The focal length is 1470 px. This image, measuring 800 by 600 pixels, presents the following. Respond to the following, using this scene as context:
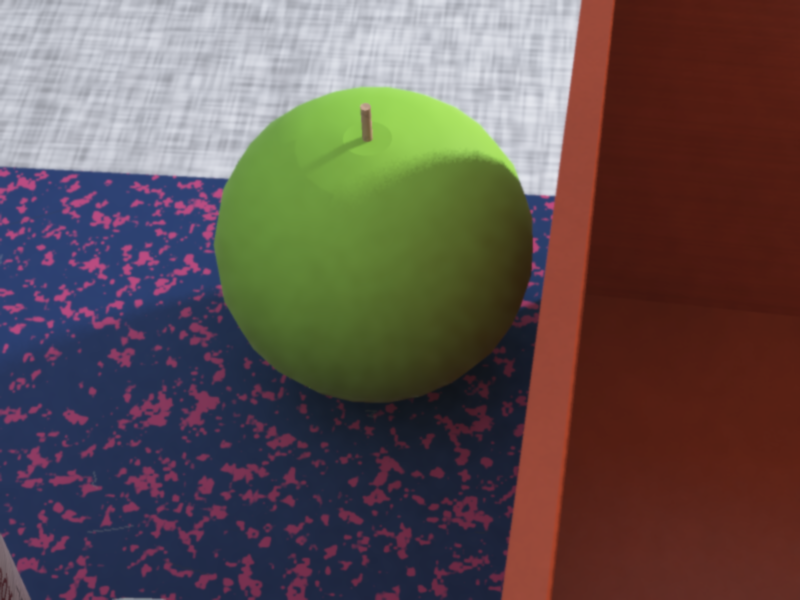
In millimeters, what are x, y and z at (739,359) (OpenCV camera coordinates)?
(91, 16, 396)

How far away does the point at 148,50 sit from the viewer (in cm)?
148.7

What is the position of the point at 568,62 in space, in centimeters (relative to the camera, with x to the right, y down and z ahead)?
(16.7, -23.5, 145.6)

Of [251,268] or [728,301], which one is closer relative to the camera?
[251,268]

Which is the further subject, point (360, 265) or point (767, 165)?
point (767, 165)

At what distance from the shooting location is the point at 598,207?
1.263 feet

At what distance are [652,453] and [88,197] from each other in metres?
0.19

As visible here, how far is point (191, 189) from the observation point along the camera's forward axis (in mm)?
448

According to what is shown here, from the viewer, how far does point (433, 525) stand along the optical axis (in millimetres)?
369

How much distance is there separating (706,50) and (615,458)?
10.6 centimetres

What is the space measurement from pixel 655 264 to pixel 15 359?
0.584 feet

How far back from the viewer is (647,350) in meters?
0.40

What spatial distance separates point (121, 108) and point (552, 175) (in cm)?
42.5

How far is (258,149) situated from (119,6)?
1.23 meters

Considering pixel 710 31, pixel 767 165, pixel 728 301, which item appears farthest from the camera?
pixel 728 301

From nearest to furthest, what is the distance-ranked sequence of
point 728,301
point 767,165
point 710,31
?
1. point 710,31
2. point 767,165
3. point 728,301

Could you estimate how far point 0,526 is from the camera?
1.223 ft

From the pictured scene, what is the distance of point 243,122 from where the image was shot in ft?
4.64

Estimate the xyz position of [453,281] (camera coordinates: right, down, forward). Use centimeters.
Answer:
(1.3, -0.4, 34.6)

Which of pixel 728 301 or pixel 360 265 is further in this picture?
pixel 728 301

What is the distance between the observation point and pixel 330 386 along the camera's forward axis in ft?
1.19

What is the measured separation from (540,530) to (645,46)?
19.5 centimetres

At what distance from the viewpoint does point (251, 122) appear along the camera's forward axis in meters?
1.42
